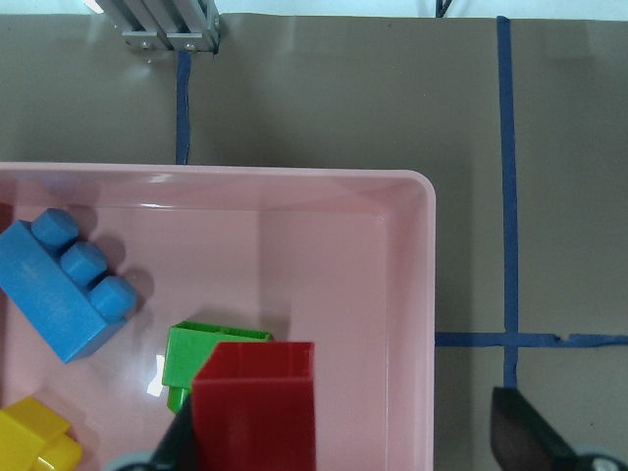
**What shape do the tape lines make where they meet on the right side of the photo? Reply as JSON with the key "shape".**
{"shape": "cross"}

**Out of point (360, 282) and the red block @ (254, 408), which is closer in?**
It looks like the red block @ (254, 408) is nearer.

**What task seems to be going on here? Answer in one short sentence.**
A gripper seems to be picking up or placing toy bricks in a pink tray.

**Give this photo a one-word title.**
Blocks

